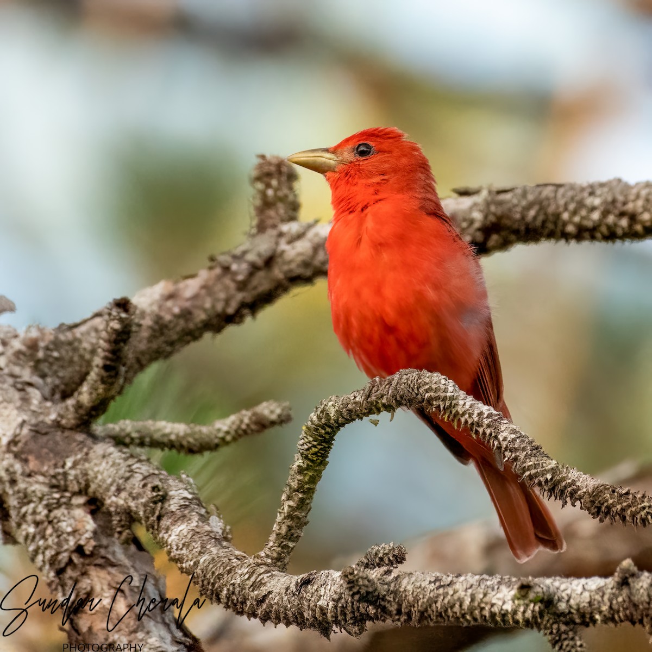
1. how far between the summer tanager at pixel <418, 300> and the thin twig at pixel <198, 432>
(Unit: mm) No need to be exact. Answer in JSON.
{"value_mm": 89}
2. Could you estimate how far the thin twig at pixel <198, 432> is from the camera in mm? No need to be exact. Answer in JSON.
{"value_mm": 384}
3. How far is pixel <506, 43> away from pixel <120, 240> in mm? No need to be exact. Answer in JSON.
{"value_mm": 195}
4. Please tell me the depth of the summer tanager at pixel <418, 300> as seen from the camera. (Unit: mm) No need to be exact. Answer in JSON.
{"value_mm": 368}
